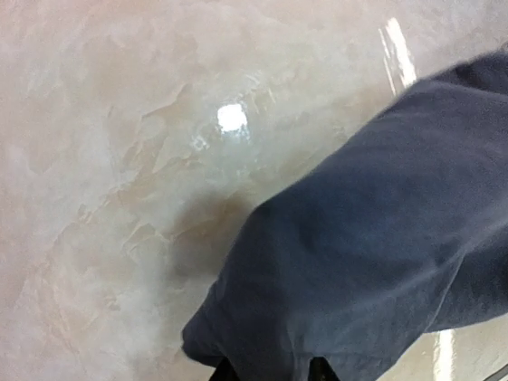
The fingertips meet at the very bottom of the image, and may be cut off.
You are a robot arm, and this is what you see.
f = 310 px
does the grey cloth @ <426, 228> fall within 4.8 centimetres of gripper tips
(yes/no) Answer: No
